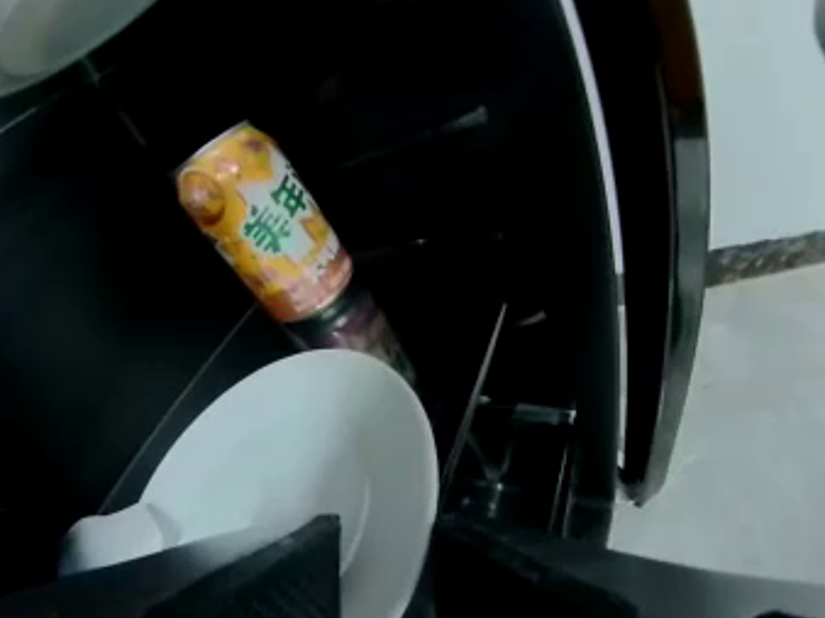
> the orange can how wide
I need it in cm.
6.2
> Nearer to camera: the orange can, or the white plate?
white plate
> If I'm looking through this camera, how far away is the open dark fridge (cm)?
13.8
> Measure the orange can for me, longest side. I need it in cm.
11.6
